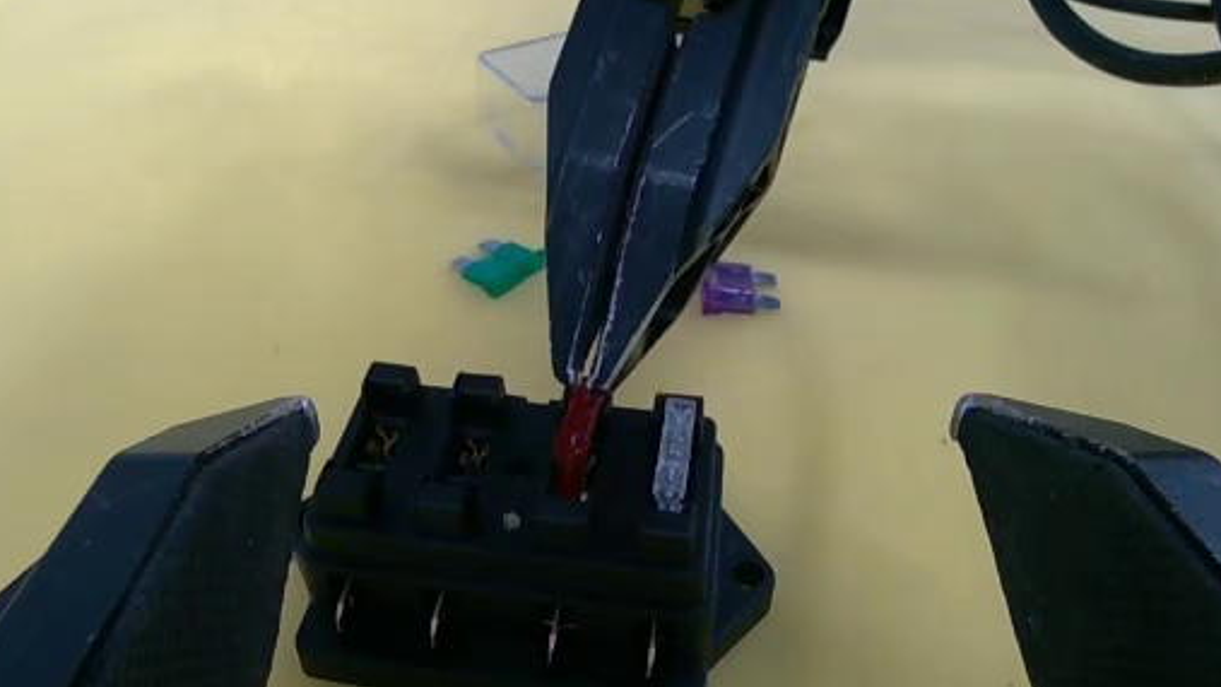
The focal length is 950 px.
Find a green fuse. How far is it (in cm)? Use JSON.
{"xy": [504, 263], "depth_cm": 23.2}
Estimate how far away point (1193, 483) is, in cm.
7.2
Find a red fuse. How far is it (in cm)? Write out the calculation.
Pixel: (579, 425)
Edges: (562, 494), (589, 389)
Apparent span = √((589 − 562)² + (494 − 389)²) = 108 px
Physical span ≈ 1.6 cm
Distance = focal length × physical span ÷ apparent span = 950 × 1.6 ÷ 108 = 14.1 cm
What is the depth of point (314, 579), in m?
0.14
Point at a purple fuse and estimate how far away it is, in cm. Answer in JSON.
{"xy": [728, 292], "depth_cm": 21.7}
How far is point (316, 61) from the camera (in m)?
0.33
